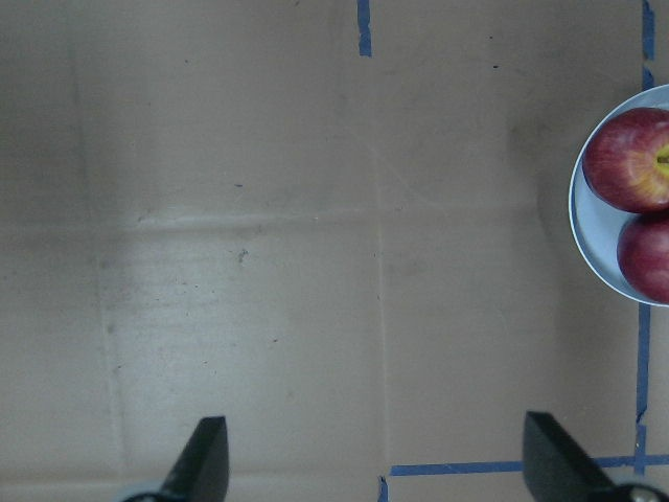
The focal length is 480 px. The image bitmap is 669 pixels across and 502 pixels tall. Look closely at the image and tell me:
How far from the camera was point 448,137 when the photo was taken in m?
0.409

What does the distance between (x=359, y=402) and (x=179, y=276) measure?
19.5 centimetres

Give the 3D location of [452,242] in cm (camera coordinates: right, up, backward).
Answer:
(9.6, 0.5, -41.8)

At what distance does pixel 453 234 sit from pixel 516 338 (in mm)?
109

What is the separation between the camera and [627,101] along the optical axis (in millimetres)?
383

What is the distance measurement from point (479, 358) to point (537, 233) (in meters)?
0.120

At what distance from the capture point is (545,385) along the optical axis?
0.430 meters

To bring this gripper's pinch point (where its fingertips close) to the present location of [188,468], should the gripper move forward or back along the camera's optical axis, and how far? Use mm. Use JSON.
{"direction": "back", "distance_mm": 45}

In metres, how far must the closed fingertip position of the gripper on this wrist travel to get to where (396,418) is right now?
0.295

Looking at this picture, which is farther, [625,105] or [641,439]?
[641,439]

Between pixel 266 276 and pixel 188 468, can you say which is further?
pixel 266 276

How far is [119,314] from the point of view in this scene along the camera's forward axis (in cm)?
42.9

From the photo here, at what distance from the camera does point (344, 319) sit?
427 millimetres

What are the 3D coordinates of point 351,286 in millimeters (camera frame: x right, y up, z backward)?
(10, -34, -424)

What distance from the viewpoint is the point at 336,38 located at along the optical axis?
0.402 meters

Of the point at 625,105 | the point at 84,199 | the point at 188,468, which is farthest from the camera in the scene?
the point at 84,199

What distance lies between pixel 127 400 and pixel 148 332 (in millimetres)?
67

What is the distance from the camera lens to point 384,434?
43.7 cm

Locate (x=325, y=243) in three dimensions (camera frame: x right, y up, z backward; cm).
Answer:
(-1.3, 0.4, -42.0)

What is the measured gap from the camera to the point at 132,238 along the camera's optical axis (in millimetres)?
422

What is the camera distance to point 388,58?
40.3 cm

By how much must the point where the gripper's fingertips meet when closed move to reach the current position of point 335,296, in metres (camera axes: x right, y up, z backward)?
(-0.016, 0.017, -0.265)

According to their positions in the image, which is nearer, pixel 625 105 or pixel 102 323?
pixel 625 105

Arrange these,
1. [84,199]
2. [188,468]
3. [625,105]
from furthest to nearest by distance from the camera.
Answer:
[84,199]
[625,105]
[188,468]

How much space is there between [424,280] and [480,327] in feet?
0.213

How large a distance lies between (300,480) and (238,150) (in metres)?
0.303

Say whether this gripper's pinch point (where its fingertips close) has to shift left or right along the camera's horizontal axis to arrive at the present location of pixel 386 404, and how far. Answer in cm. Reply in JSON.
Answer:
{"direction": "right", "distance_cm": 3.0}
